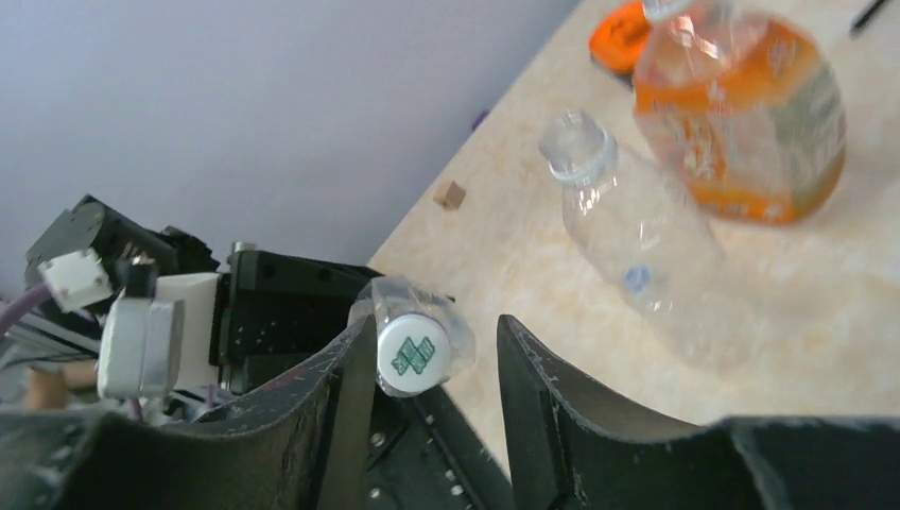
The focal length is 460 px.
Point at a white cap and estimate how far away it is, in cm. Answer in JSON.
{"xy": [414, 344], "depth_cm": 17.9}
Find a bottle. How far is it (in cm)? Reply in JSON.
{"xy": [739, 108], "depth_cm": 25.9}
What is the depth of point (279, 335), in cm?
26.0
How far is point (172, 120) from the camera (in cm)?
64.3
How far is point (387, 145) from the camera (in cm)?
78.5
